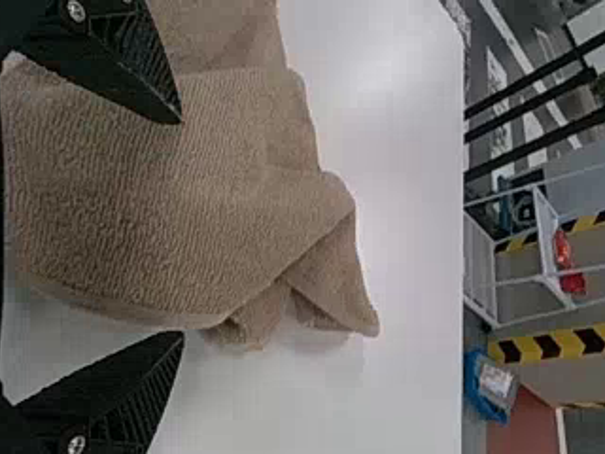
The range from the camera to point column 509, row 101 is 388.9 cm.
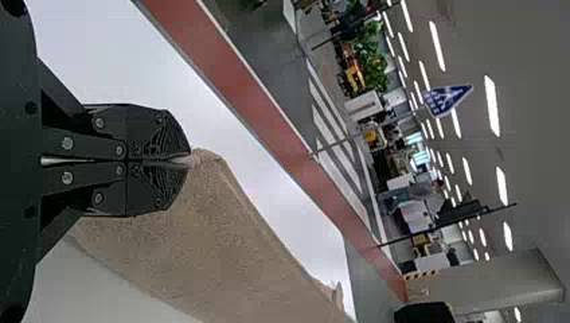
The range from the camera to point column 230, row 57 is 285.9 cm.
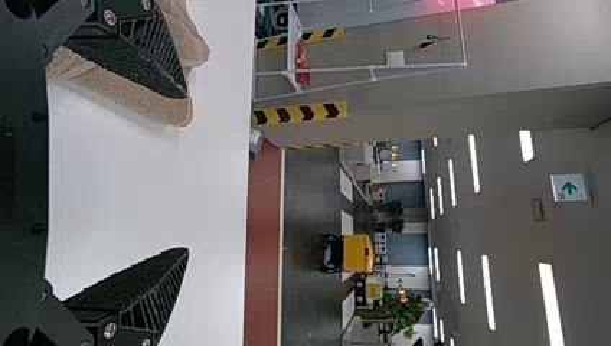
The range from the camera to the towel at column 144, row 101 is 36.5 cm.
